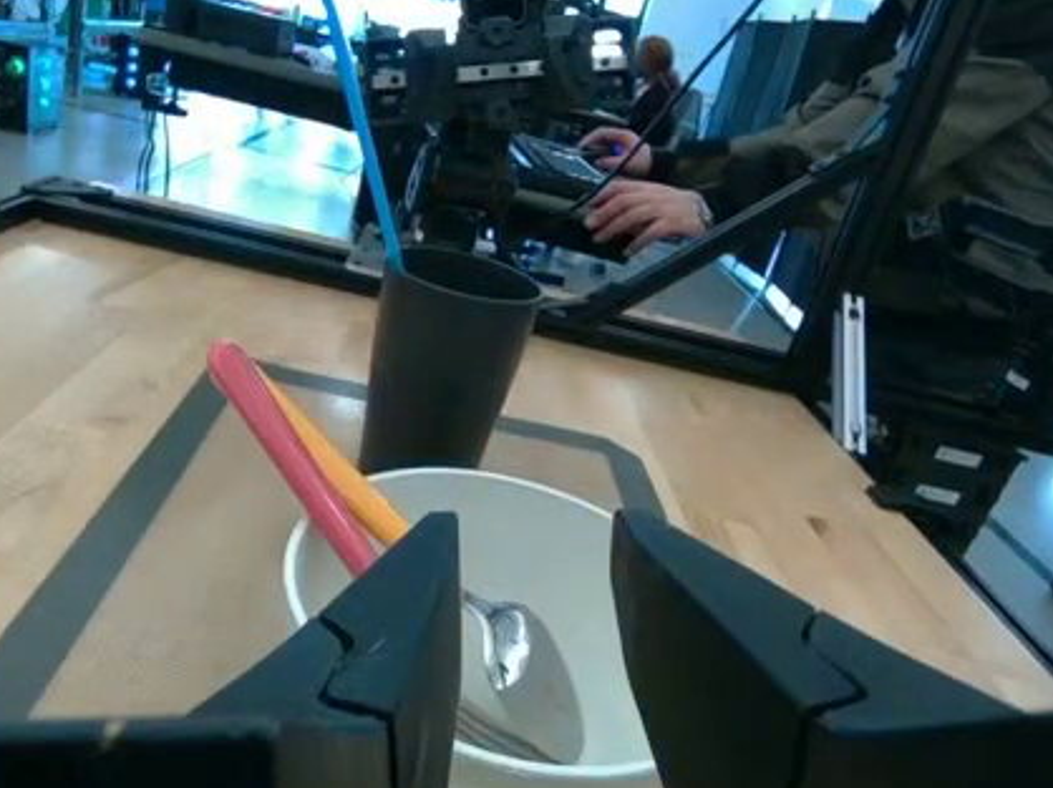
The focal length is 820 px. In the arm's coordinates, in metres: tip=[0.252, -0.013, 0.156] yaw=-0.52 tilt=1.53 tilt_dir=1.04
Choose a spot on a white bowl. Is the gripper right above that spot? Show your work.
White bowl: at (535, 534)
Spot straight below the gripper: below the image
Offset right in the image ≈ 0.050 m
Offset up in the image ≈ 0.192 m
Image right, in the arm's axes = (cos(yaw), sin(yaw)) = (cos(-0.52), sin(-0.52)) = (0.868, -0.497)
Image up, in the arm's axes = (-sin(yaw), cos(yaw)) = (0.497, 0.868)
Move = offset right × image right + offset up × image up = 0.050 × (0.868, -0.497) + 0.192 × (0.497, 0.868) = (0.139, 0.142) m
Target = tip + move = (0.252, -0.013) + (0.139, 0.142) = (0.391, 0.129) m
Length of the move = √(0.139² + 0.142²) = 0.199 m
Lined up (within 0.02 m)? 0.199 ≥ 0.02, so no
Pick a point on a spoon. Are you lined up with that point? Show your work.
Spoon: at (525, 665)
Spot straight below the gripper: below the image
Offset right in the image ≈ 0.047 m
Offset up in the image ≈ 0.134 m
Image right, in the arm's axes = (cos(yaw), sin(yaw)) = (cos(-0.52), sin(-0.52)) = (0.868, -0.497)
Image up, in the arm's axes = (-sin(yaw), cos(yaw)) = (0.497, 0.868)
Move = offset right × image right + offset up × image up = 0.047 × (0.868, -0.497) + 0.134 × (0.497, 0.868) = (0.107, 0.093) m
Target = tip + move = (0.252, -0.013) + (0.107, 0.093) = (0.359, 0.080) m
Length of the move = √(0.107² + 0.093²) = 0.142 m
Lined up (within 0.02 m)? 0.142 ≥ 0.02, so no
